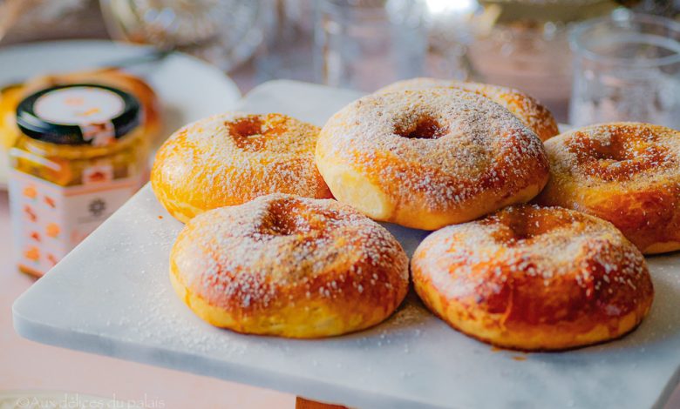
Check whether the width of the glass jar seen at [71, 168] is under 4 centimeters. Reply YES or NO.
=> NO
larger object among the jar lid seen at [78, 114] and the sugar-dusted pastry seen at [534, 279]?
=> the sugar-dusted pastry
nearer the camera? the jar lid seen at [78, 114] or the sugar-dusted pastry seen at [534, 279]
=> the sugar-dusted pastry
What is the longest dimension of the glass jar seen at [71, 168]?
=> 10.1 centimeters
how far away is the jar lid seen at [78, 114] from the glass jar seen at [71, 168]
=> 2.9 centimeters
